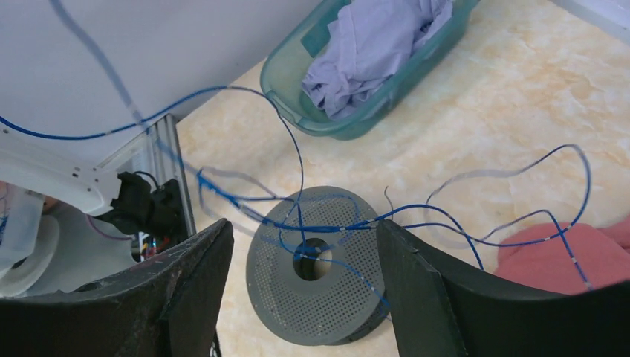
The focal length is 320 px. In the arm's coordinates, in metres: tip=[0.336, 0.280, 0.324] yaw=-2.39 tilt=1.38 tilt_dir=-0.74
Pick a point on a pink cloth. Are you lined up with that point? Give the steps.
Pink cloth: at (536, 265)
Where the gripper would land if lowered vertically: (405, 305)
Error right in the picture ≈ 0.142 m
Error up in the picture ≈ 0.023 m
Picture right, in the arm's axes = (cos(yaw), sin(yaw)) = (cos(-2.39), sin(-2.39)) = (-0.731, -0.683)
Picture up, in the arm's axes = (-sin(yaw), cos(yaw)) = (0.683, -0.731)
Move = error right × picture right + error up × picture up = 0.142 × (-0.731, -0.683) + 0.023 × (0.683, -0.731) = (-0.088, -0.114) m
New position = tip + move = (0.336, 0.280) + (-0.088, -0.114) = (0.248, 0.166) m
Distance to move = √((-0.088)² + (-0.114)²) = 0.144 m
Lined up (within 0.02 m)? 0.144 ≥ 0.02, so no
